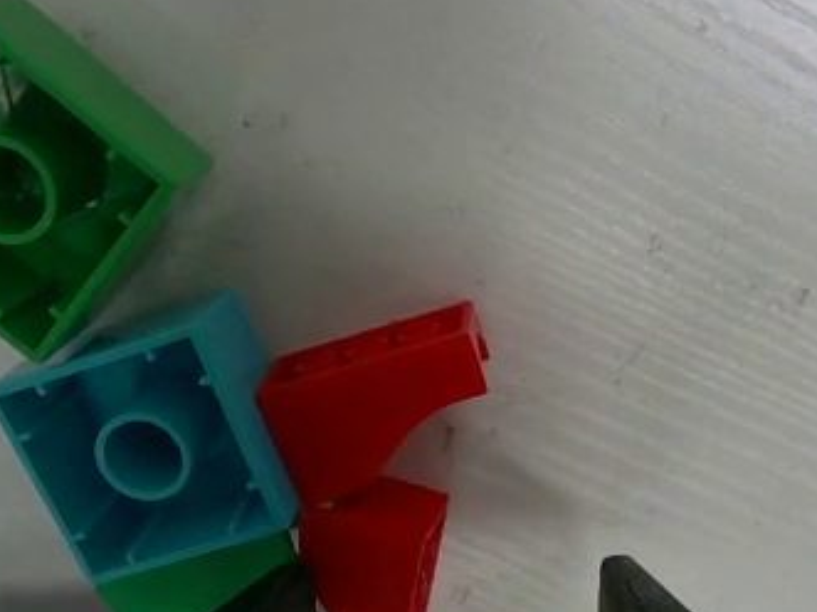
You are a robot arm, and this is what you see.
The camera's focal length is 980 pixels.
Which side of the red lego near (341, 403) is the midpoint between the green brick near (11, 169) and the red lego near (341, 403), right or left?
left
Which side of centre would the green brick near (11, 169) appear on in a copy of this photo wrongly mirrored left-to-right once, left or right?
right
